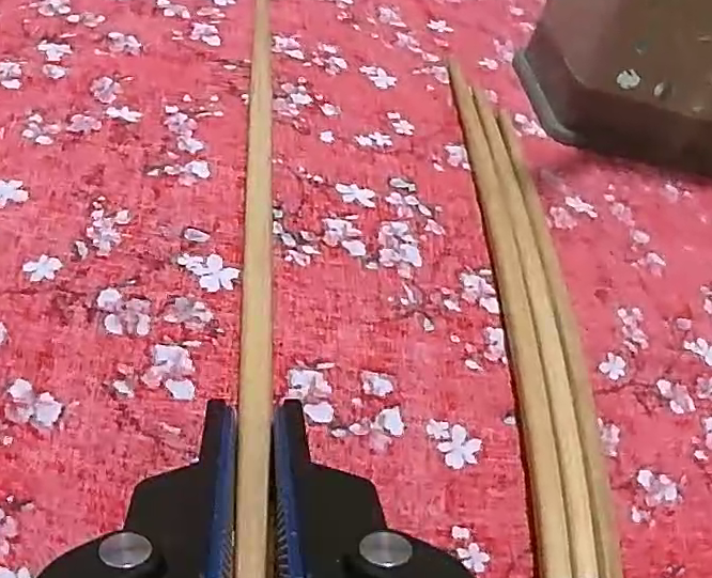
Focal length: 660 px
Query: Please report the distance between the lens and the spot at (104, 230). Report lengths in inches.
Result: About 5.8 in.
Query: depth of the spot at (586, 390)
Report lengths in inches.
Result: About 6.2 in.
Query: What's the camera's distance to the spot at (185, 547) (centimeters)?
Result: About 7.4 cm.
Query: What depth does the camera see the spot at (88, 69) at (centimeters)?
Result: About 18.3 cm.
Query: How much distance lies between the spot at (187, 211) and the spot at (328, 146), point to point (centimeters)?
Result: About 5.0 cm.
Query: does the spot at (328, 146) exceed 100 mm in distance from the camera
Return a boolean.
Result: True
